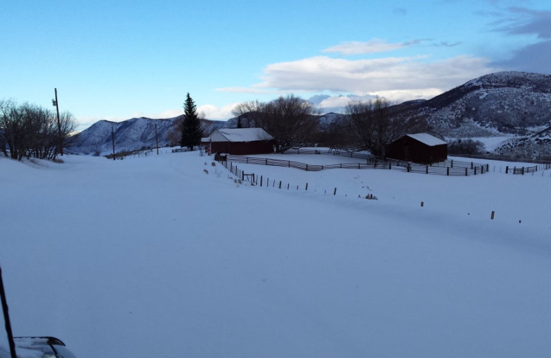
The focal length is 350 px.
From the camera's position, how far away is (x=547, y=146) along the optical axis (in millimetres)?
79938

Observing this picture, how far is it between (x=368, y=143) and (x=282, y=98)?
672 inches

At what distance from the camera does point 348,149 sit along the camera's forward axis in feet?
199

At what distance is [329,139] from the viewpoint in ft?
215

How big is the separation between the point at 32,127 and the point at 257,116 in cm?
4345

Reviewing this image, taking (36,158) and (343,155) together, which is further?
(343,155)

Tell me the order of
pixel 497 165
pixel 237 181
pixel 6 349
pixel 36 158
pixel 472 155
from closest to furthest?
pixel 6 349 < pixel 237 181 < pixel 36 158 < pixel 497 165 < pixel 472 155

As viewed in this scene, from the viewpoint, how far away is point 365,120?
166ft

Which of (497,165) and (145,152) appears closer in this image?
(497,165)

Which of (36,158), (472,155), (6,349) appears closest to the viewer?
(6,349)

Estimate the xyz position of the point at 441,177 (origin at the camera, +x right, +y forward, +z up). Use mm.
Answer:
(17604, 37531, 183)

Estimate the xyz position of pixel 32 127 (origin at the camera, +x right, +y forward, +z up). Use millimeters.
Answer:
(-21868, 31719, 4609)

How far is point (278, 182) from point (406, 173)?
16.3 meters

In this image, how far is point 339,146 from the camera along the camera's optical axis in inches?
2191

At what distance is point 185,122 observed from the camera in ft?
218

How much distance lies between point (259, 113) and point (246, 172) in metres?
32.5

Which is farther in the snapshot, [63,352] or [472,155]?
[472,155]

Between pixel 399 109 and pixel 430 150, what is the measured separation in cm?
1716

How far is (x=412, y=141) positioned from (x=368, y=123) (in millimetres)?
6608

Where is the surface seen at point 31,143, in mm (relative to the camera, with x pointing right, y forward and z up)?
(-21789, 31516, 3165)

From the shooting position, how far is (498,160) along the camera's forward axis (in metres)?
56.8

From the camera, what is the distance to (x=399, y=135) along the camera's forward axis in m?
50.3

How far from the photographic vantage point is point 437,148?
154 ft
